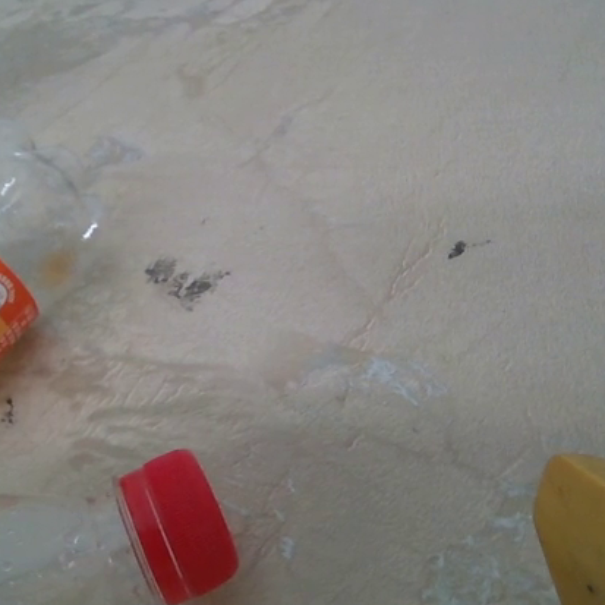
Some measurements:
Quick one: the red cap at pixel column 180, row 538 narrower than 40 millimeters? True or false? true
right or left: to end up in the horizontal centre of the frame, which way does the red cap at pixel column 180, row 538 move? right
